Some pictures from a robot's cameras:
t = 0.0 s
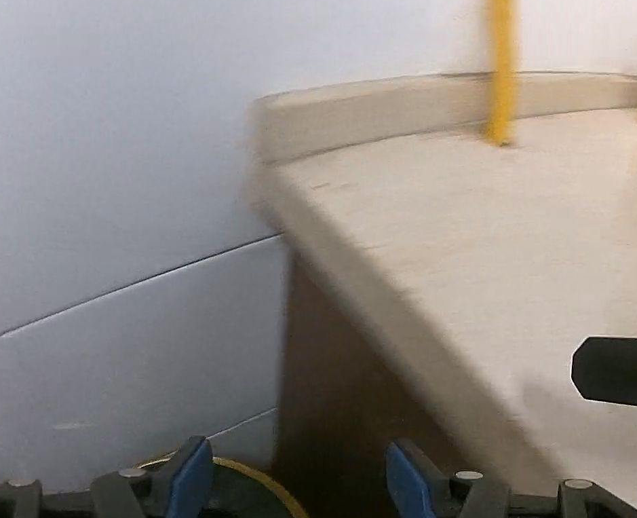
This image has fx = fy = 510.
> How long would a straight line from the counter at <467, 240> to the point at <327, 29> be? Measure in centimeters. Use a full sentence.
In the real scene, the counter at <467, 240> and the point at <327, 29> are separated by 15 centimetres, point to point.
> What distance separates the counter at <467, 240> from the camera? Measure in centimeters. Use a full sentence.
The counter at <467, 240> has a depth from the camera of 28 centimetres.
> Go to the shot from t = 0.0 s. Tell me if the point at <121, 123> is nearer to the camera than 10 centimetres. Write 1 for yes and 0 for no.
0
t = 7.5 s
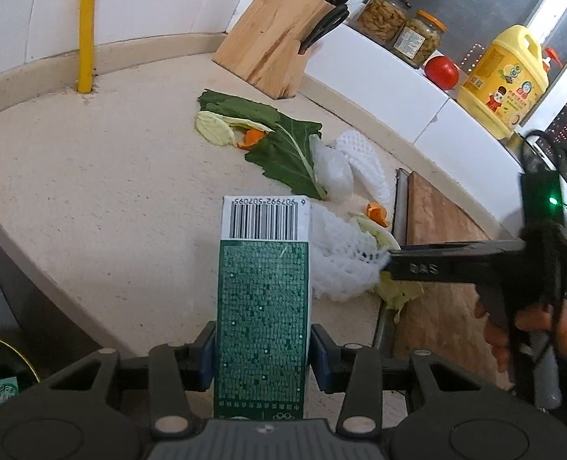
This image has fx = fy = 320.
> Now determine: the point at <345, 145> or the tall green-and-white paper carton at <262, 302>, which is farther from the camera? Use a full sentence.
Between the point at <345, 145> and the tall green-and-white paper carton at <262, 302>, the object deeper in the scene is the point at <345, 145>.
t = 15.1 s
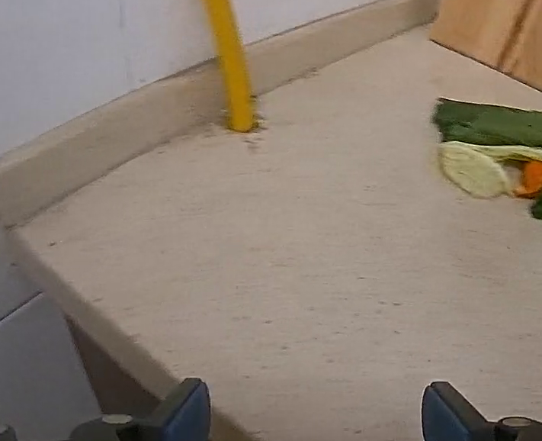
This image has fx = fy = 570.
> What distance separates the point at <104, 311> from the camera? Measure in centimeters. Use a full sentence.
The point at <104, 311> has a depth from the camera of 29 centimetres.
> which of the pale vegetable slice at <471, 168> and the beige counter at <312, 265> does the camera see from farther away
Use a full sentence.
As for the pale vegetable slice at <471, 168> and the beige counter at <312, 265>, the farther away is the pale vegetable slice.
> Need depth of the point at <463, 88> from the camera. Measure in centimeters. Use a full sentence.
The distance from the camera to the point at <463, 88> is 50 centimetres.
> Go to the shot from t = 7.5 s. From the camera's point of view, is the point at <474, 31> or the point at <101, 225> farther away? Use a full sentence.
Of the two, the point at <101, 225> and the point at <474, 31>, the farther is the point at <474, 31>.
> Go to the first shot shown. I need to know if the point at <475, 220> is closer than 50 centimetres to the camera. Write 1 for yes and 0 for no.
1
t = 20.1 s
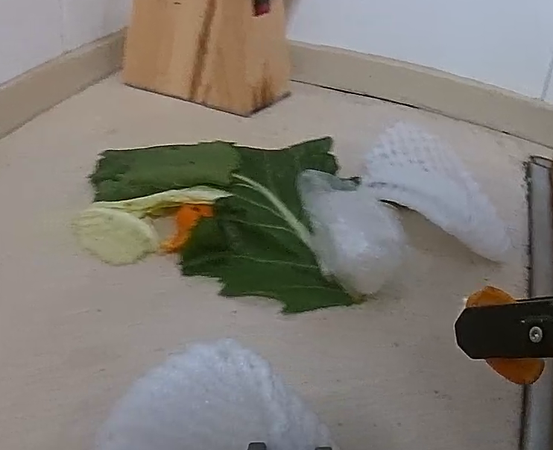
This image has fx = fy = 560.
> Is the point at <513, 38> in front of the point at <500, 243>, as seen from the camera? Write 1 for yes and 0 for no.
0
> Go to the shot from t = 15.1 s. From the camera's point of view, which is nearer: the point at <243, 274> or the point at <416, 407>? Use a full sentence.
In the depth comparison of the point at <243, 274> and the point at <416, 407>, the closer one is the point at <416, 407>.
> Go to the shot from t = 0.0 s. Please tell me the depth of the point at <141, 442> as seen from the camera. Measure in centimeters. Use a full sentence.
Relative to the camera, the point at <141, 442> sits at a depth of 45 centimetres.
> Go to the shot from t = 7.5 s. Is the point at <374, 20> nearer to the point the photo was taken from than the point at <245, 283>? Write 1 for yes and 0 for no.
0
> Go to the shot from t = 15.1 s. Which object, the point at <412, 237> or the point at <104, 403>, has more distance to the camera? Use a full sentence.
Depth comparison of the point at <412, 237> and the point at <104, 403>: the farther is the point at <104, 403>.
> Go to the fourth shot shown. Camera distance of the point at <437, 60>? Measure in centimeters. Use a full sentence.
The point at <437, 60> is at a depth of 53 centimetres.
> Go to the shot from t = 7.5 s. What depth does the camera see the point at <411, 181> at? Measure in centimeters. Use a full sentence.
In camera coordinates, the point at <411, 181> has a depth of 49 centimetres.
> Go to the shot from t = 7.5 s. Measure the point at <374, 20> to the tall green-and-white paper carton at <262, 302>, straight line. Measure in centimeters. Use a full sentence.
The point at <374, 20> and the tall green-and-white paper carton at <262, 302> are 61 centimetres apart.
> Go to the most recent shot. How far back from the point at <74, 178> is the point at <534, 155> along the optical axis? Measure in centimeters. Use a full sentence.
The extra depth of the point at <534, 155> over the point at <74, 178> is 8 centimetres.
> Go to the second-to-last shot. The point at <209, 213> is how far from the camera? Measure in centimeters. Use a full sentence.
The picture puts the point at <209, 213> at a depth of 35 centimetres.
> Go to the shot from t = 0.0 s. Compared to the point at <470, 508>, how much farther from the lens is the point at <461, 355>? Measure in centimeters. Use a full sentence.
The front-to-back separation from the point at <470, 508> back to the point at <461, 355> is 14 centimetres.
